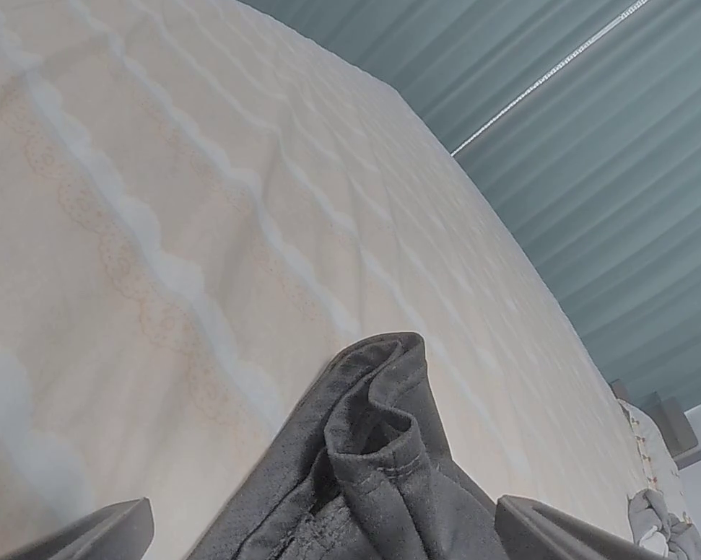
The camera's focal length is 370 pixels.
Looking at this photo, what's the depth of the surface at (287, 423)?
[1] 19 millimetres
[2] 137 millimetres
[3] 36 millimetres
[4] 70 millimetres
2
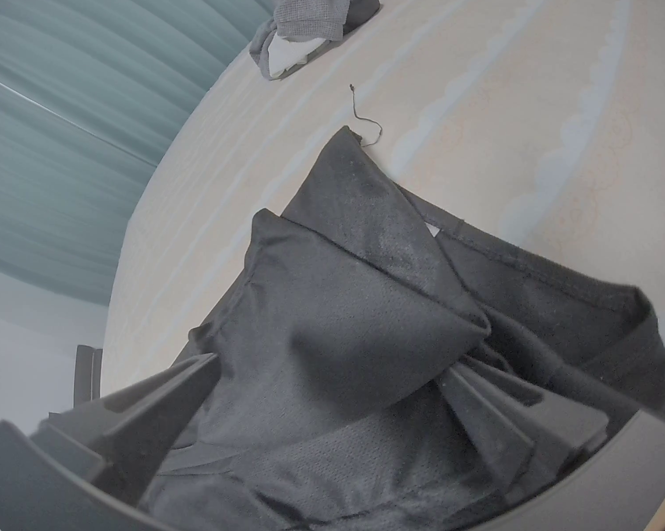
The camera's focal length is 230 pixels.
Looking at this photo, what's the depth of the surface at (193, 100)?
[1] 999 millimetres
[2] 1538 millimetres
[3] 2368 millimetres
1
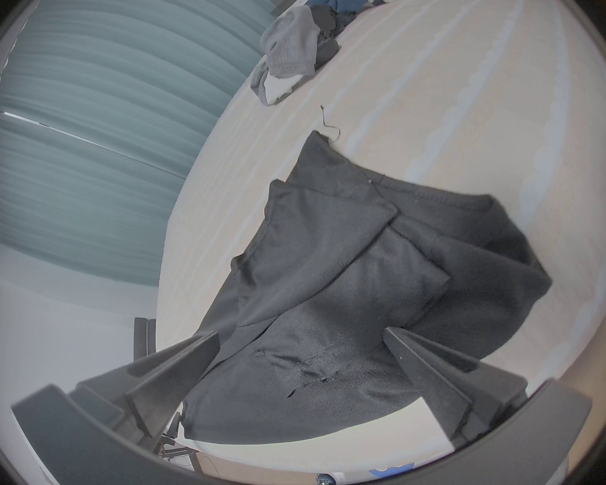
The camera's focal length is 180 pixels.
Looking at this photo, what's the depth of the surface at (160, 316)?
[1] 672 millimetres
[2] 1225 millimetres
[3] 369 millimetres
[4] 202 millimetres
1
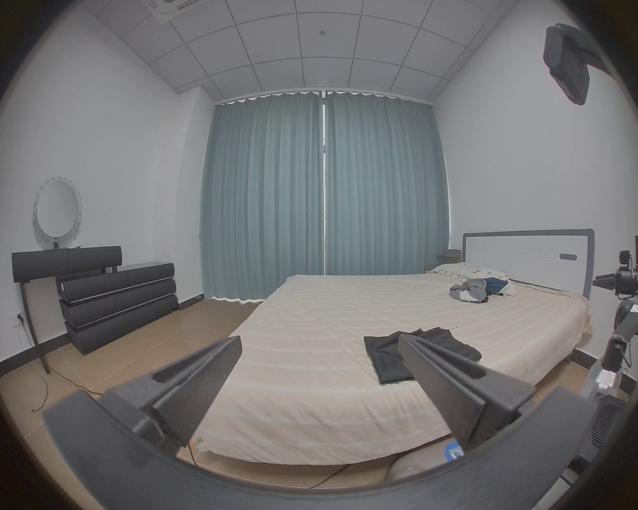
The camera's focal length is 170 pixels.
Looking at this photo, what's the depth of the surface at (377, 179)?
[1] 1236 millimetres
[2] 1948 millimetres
2
